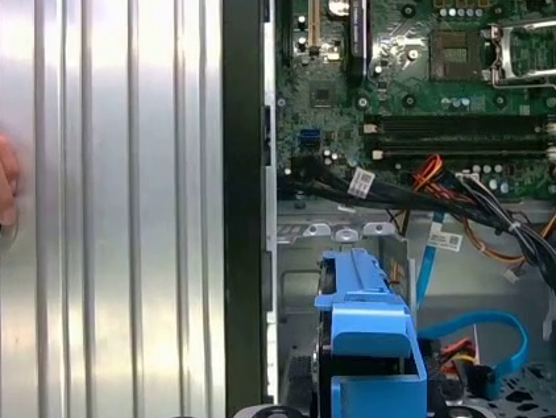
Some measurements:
What's the distance to the spot at (513,182) from the camera position? Use a full sentence.
Answer:
Along the camera's viewing axis, the spot at (513,182) is 41.3 centimetres out.
What depth would a depth sensor at the camera report for the spot at (20,100)? Use a full sentence.
Answer:
The distance between the lens and the spot at (20,100) is 45.8 centimetres.
Using depth, how far is the spot at (513,182) from the spot at (523,154)? Use a full sentence.
Answer:
Measured point to point, the spot at (513,182) and the spot at (523,154) are 2.4 centimetres apart.
Between the spot at (430,306) and the spot at (285,179), what's the distance? Use a full sentence.
Answer:
The direct distance between the spot at (430,306) and the spot at (285,179) works out to 16.7 centimetres.
Please tell me the depth of the spot at (523,154) as seen from the camera. Use a full sentence.
Answer:
The z-distance from the camera to the spot at (523,154) is 40.4 centimetres.
What's the range from the camera to the spot at (285,179)? Use a full sentence.
Answer:
The distance between the lens and the spot at (285,179) is 39.7 centimetres.
How far apart, point to point, are the spot at (486,103) and the spot at (449,296)? Use a full sentence.
Answer:
The spot at (449,296) lies at a distance from the spot at (486,103) of about 16.4 centimetres.
